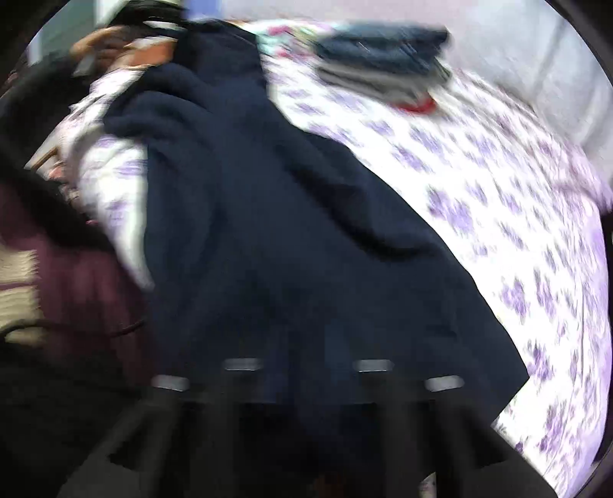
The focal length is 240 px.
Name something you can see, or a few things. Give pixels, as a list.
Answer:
- flowered bedspread (517, 199)
- pants (291, 215)

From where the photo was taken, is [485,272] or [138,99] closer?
[485,272]

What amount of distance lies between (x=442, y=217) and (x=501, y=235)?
8.3 cm

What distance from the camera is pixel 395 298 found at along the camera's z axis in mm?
139

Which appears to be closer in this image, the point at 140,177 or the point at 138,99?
the point at 140,177

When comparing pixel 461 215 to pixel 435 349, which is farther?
pixel 461 215

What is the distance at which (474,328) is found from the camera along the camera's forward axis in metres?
0.13

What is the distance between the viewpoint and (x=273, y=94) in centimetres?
31.3

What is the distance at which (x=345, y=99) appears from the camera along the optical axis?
1.034 ft

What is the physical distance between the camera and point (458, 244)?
173 millimetres

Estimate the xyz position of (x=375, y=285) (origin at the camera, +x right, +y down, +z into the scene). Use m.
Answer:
(0.042, 0.015, 0.142)

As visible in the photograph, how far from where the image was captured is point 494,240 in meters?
0.18

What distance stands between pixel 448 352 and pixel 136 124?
0.39 metres

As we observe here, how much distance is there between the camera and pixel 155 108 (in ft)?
0.66

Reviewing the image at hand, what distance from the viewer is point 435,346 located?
0.406ft

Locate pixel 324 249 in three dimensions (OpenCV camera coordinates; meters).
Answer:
(0.010, -0.008, 0.148)

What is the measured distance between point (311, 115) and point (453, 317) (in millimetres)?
282

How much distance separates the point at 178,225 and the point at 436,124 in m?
0.40
